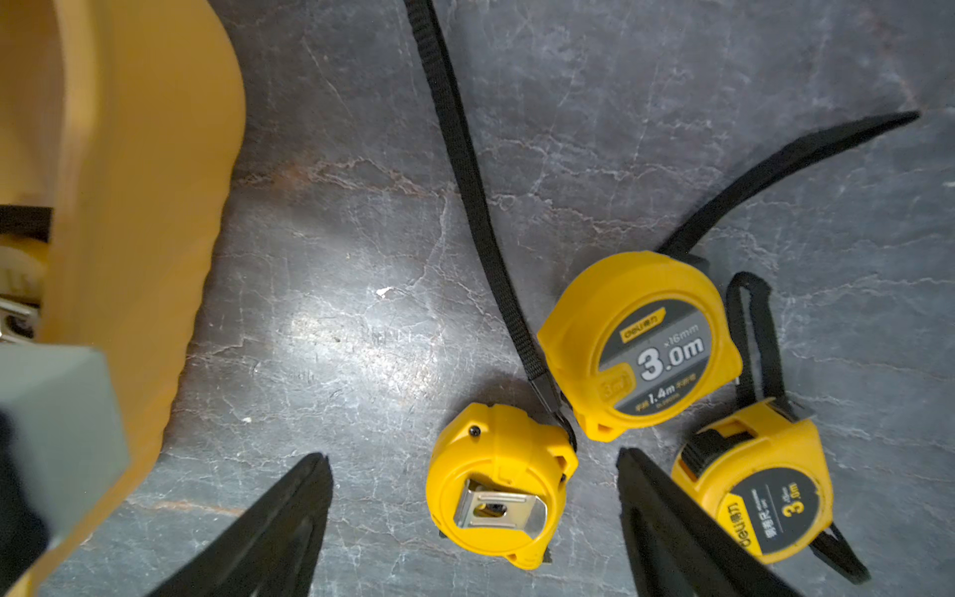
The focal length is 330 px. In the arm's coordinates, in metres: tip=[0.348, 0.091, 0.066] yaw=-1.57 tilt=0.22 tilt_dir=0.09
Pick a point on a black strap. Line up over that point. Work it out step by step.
Black strap: pixel (432, 50)
Spot straight below the gripper: (475, 375)
Offset right in the picture: about -0.016 m
Offset up in the picture: about 0.118 m
Picture right, in the arm's axes = (cos(yaw), sin(yaw)) = (cos(-1.57), sin(-1.57)) = (0.001, -1.000)
Picture up, in the arm's axes = (-sin(yaw), cos(yaw)) = (1.000, 0.001)
Move = offset right * picture right + offset up * picture up = -0.016 * (0.001, -1.000) + 0.118 * (1.000, 0.001) = (0.118, 0.016) m
Goal = tip + move = (0.348, 0.091) + (0.118, 0.016) = (0.466, 0.107) m
Distance to move = sqrt(0.118^2 + 0.016^2) = 0.119 m
Lined up to begin with (within 0.02 m)? 0.119 >= 0.02, so no
